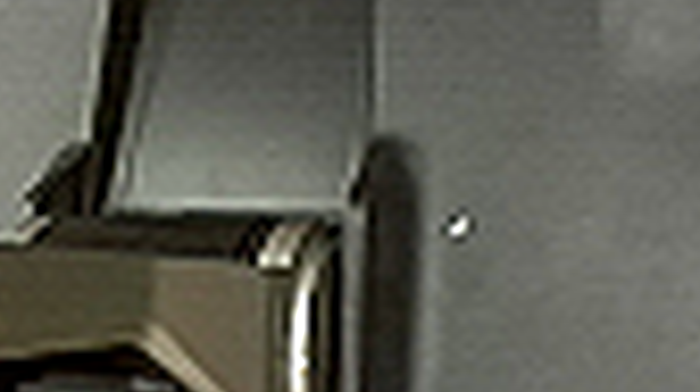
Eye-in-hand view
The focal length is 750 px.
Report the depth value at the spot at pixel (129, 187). Approx. 19.6in.
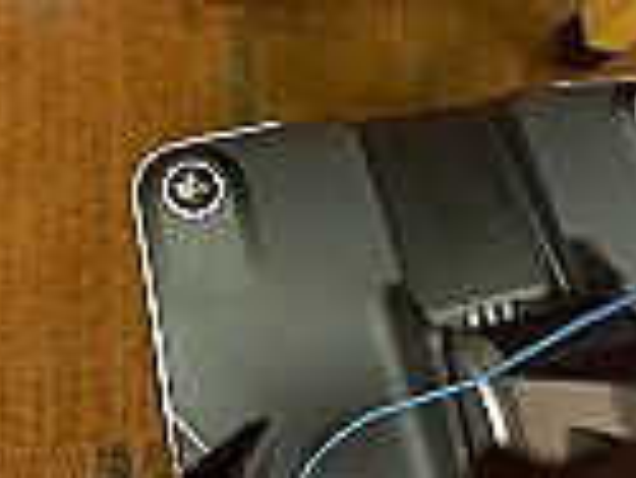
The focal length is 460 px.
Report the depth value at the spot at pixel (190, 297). Approx. 16.3in.
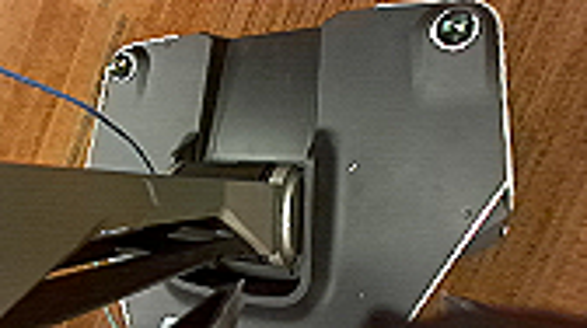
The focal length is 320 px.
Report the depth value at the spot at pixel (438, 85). Approx. 15.5in.
